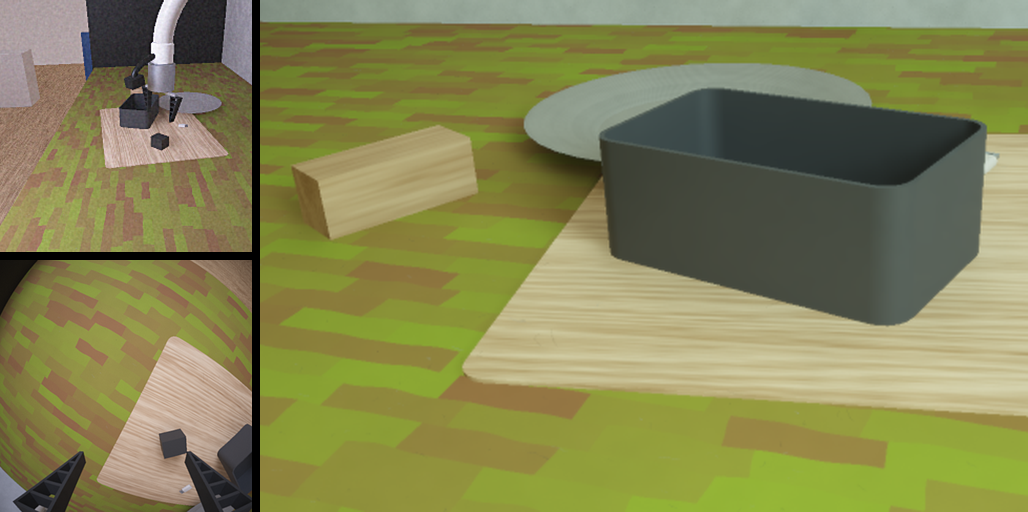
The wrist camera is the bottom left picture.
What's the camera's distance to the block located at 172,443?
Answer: about 19.5 centimetres
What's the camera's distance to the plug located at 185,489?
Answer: about 23.3 centimetres
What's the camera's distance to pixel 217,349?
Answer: about 20.6 centimetres
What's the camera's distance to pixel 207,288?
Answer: about 19.1 centimetres
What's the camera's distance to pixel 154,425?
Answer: about 22.8 centimetres
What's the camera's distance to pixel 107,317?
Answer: about 21.4 centimetres
